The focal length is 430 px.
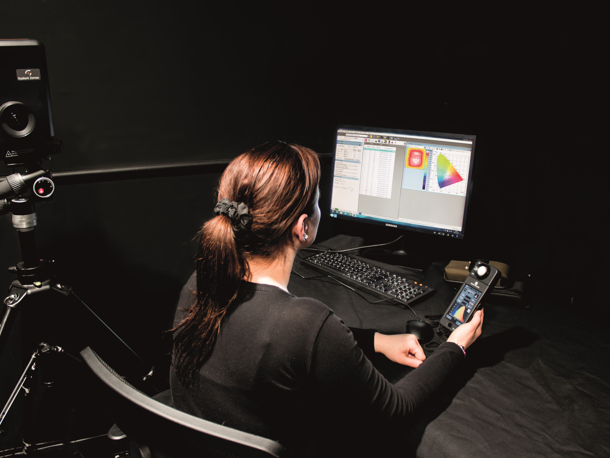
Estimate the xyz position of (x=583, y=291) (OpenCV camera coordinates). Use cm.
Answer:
(92, 21, 142)

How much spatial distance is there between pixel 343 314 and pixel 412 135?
722mm

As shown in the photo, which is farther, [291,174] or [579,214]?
[579,214]

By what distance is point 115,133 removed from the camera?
1.64 meters

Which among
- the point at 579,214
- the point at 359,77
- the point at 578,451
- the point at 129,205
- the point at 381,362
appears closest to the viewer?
the point at 578,451

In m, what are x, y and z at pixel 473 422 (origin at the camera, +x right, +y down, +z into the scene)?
(0.36, 0.41, 0.91)

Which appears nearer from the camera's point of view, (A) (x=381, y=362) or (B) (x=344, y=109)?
(A) (x=381, y=362)

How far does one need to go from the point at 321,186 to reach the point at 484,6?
3.32 feet

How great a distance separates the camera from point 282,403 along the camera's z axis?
2.59 feet

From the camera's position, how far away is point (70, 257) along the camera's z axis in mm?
1662

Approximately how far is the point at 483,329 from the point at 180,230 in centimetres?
126

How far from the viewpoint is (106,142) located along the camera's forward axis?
1634mm

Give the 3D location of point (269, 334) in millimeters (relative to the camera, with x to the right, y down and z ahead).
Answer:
(-63, 186, 751)

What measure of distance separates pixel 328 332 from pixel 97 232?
1282mm

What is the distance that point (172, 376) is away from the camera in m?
0.88

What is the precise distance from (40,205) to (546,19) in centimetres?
193

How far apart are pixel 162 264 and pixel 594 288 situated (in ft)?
5.33

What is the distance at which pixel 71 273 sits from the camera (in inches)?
66.3

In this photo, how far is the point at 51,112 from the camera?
133 cm

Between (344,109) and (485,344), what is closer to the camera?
(485,344)

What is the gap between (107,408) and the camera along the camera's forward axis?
2.36 ft

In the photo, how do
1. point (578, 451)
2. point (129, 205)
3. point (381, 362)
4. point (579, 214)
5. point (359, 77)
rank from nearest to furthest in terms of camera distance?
1. point (578, 451)
2. point (381, 362)
3. point (579, 214)
4. point (129, 205)
5. point (359, 77)

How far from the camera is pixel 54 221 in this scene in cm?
160
